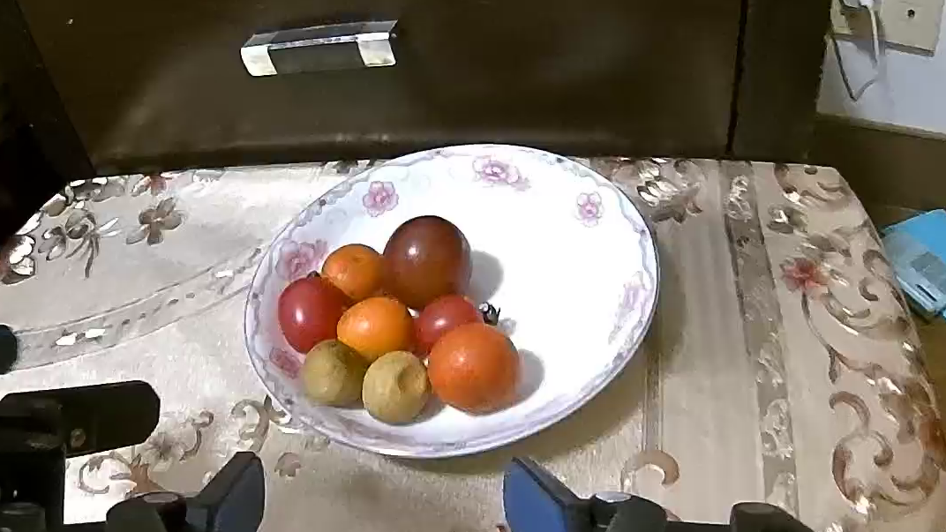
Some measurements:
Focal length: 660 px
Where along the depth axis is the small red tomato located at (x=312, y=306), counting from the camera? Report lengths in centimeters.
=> Around 28.1 cm
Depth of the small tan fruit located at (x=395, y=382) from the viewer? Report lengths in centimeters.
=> Around 24.9 cm
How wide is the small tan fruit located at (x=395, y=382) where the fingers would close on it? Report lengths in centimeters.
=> Around 2.6 cm
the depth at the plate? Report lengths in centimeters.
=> Around 30.1 cm
